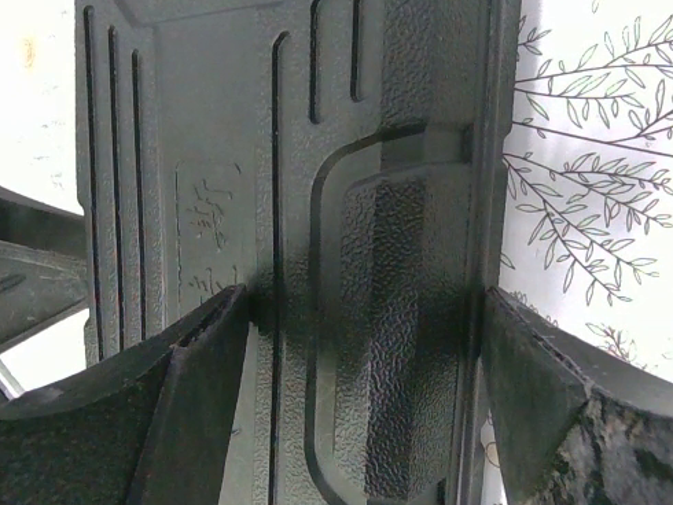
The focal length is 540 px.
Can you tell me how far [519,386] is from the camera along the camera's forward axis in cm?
10.6

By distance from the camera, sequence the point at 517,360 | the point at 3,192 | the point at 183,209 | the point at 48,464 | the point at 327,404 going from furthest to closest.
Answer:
the point at 3,192
the point at 183,209
the point at 327,404
the point at 517,360
the point at 48,464

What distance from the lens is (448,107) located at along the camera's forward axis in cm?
11.2

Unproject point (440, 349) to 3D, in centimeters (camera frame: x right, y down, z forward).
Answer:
(2.4, 2.2, 12.5)

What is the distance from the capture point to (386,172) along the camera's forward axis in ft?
0.365

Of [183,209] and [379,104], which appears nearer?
[379,104]

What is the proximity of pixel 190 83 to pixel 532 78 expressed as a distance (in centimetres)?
9.8

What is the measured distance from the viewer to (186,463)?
9.8 centimetres

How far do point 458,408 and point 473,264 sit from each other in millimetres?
36

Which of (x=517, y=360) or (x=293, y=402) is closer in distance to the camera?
(x=517, y=360)

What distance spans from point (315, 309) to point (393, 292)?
0.023 metres

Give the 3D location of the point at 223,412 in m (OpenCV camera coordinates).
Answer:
(-0.025, 0.035, 0.121)

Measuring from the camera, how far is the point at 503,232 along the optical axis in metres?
0.166

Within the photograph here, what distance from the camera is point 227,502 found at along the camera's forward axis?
0.554 feet

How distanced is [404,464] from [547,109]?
0.105 metres

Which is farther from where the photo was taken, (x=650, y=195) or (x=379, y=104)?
(x=650, y=195)

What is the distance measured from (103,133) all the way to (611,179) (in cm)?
16.0

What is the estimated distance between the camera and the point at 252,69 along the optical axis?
13.2 cm

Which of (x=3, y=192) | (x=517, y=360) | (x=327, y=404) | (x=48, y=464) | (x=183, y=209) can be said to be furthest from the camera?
(x=3, y=192)

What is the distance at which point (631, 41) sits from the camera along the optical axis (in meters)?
0.136

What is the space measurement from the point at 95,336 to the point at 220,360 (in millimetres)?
109

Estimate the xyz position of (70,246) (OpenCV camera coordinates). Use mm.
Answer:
(-135, -3, 281)

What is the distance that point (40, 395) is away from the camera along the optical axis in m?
0.080
